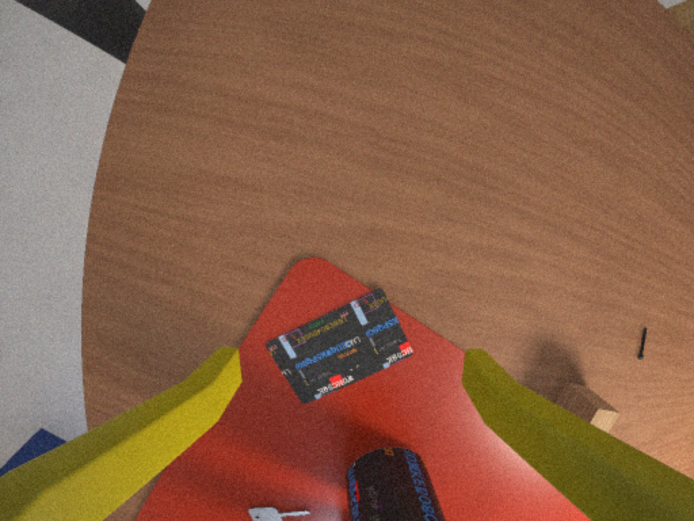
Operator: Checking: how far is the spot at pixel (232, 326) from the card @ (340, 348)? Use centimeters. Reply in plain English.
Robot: The card @ (340, 348) lies at a distance from the spot at pixel (232, 326) of about 7.4 cm.
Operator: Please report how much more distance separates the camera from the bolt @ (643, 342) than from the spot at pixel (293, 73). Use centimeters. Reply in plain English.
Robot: Subtracting the depth of the spot at pixel (293, 73) from that of the bolt @ (643, 342) gives 5.3 cm.
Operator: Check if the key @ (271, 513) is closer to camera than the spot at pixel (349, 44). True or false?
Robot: false
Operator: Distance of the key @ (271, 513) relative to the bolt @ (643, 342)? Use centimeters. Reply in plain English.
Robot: The straight-line distance between the bolt @ (643, 342) and the key @ (271, 513) is 37.8 cm.
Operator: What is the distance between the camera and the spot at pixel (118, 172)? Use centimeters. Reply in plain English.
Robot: Relative to the camera, the spot at pixel (118, 172) sits at a depth of 20.3 cm.
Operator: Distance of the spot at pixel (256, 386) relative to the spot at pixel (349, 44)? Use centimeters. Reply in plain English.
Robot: The segment joining the spot at pixel (349, 44) and the spot at pixel (256, 386) has a length of 23.6 cm.
